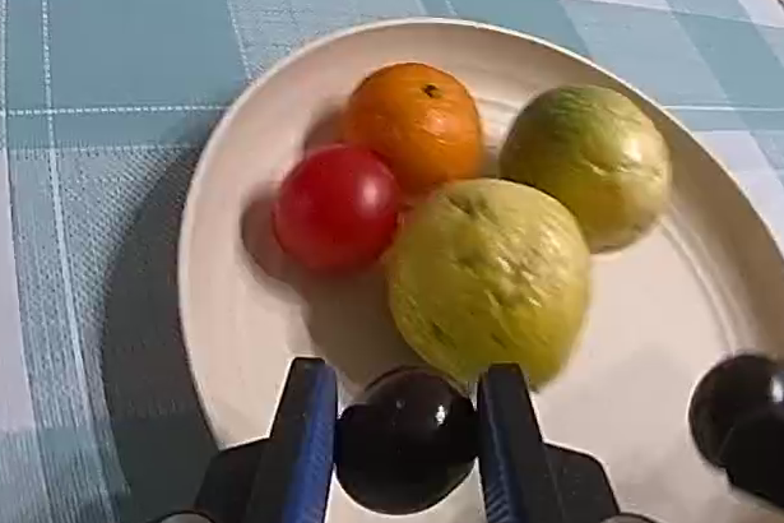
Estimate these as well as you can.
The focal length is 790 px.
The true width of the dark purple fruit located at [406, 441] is 2.5 centimetres.
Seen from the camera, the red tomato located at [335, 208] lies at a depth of 18.3 centimetres.
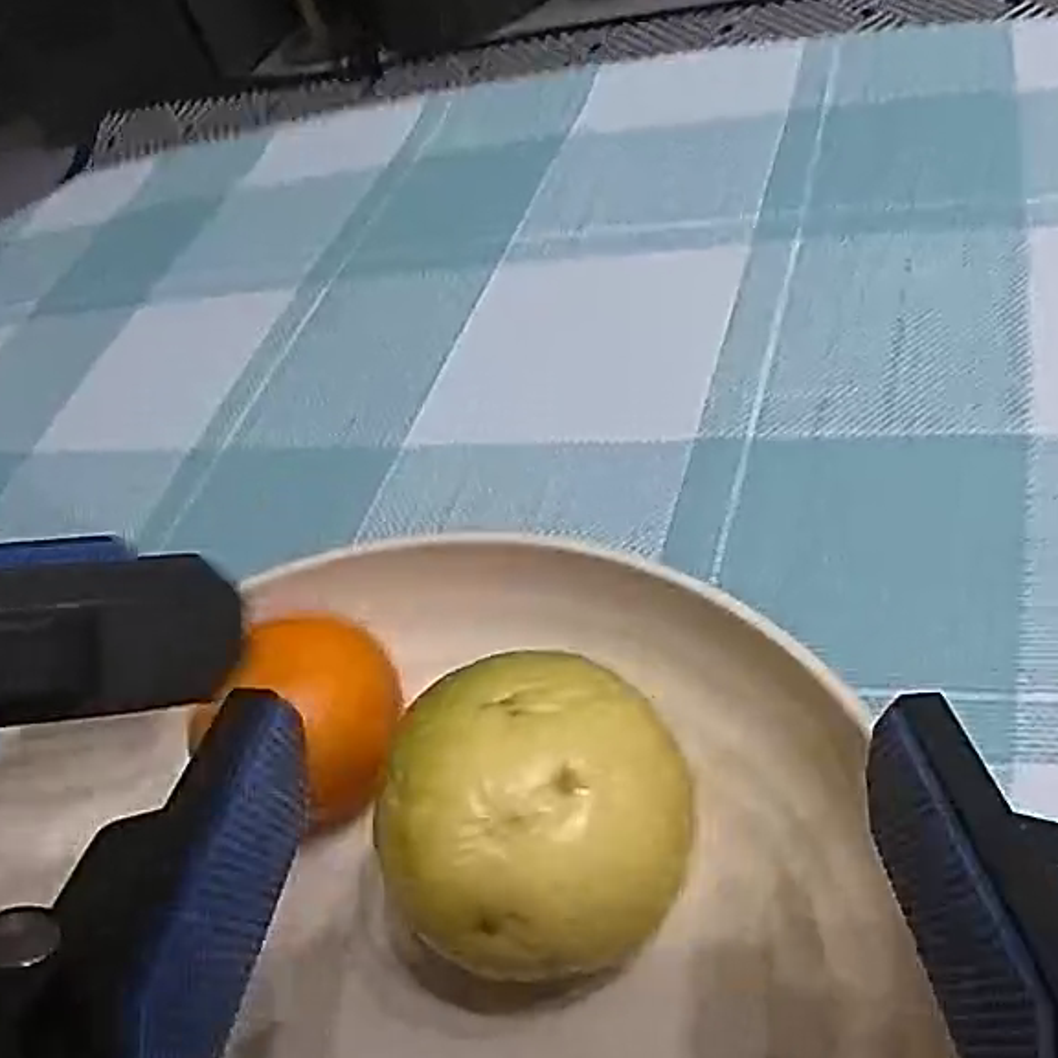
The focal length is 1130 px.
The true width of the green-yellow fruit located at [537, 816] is 4.4 centimetres.
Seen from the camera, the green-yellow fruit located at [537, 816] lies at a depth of 13.9 centimetres.
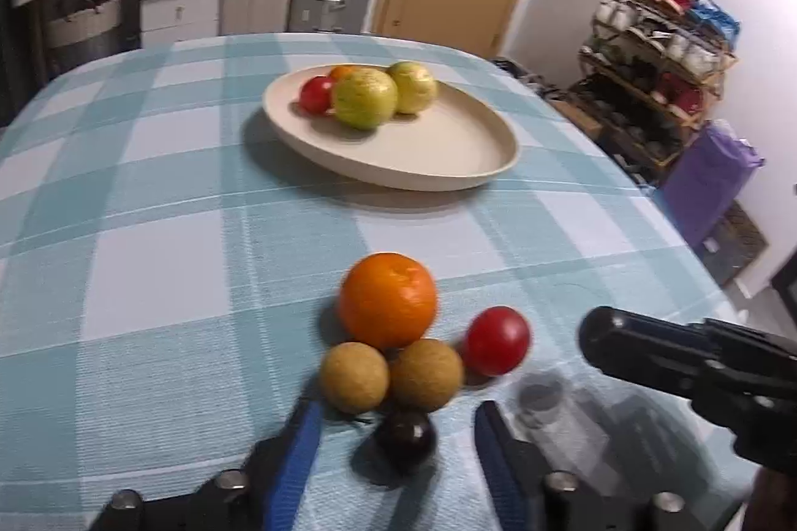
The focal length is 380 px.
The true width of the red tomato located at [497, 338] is 2.8 centimetres.
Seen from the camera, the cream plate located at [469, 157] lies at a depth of 27.6 centimetres.
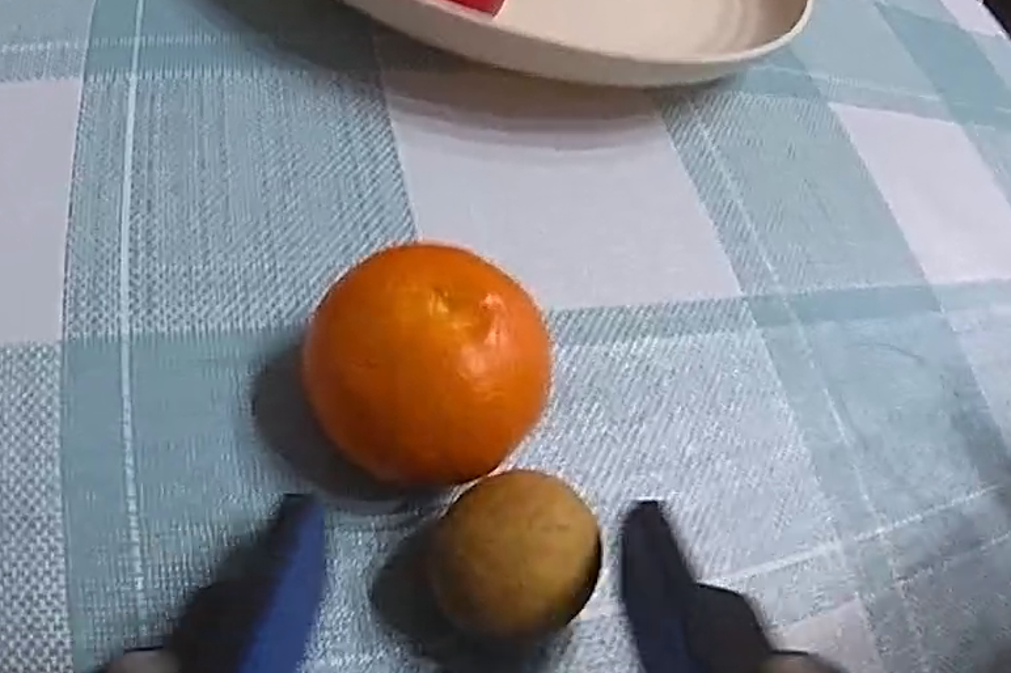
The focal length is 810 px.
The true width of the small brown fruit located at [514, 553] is 2.9 centimetres.
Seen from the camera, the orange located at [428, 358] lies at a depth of 12.1 centimetres.
